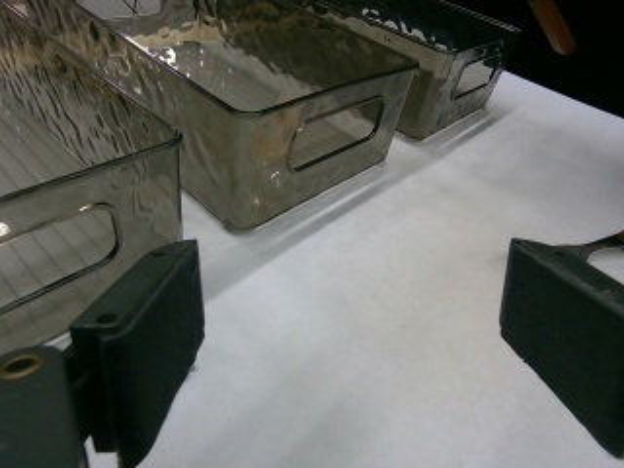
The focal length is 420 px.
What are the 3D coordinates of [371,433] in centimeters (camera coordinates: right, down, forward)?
(2.4, 8.1, 17.1)

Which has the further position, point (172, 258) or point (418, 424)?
point (418, 424)

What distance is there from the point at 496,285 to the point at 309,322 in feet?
0.39

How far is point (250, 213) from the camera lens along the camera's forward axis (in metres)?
0.24

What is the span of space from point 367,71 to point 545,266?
0.842 ft

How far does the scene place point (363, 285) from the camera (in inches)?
9.04

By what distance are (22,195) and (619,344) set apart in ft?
0.51

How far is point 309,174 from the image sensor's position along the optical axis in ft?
0.84

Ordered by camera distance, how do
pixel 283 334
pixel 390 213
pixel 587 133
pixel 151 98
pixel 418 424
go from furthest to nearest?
pixel 587 133
pixel 390 213
pixel 151 98
pixel 283 334
pixel 418 424

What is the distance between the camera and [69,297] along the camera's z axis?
0.17 m

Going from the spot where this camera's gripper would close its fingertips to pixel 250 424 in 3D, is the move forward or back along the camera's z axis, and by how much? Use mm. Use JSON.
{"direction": "forward", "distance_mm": 53}

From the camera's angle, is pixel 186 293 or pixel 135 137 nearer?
pixel 186 293

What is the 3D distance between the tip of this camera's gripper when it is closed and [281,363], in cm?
9.3

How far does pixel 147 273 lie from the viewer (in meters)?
0.08

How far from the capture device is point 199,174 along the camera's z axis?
238 millimetres

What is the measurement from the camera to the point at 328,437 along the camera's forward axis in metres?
0.17

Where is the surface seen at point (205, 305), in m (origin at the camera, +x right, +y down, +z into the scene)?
(-0.051, 0.034, 0.204)

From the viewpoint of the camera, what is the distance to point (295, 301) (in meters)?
0.21

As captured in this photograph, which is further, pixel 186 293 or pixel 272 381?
pixel 272 381

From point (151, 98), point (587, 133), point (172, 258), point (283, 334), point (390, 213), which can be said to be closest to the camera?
point (172, 258)

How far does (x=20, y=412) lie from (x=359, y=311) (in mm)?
175

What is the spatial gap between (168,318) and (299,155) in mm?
241

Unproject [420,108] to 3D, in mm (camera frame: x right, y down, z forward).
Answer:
(87, -102, 340)

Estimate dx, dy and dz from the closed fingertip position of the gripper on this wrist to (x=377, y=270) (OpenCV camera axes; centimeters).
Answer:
(2.6, 1.3, 12.7)

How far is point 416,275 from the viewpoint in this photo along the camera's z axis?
242 mm

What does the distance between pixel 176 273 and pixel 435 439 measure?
14.0 centimetres

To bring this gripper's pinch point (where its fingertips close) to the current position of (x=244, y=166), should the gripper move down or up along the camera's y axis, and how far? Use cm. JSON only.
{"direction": "up", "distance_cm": 4.1}
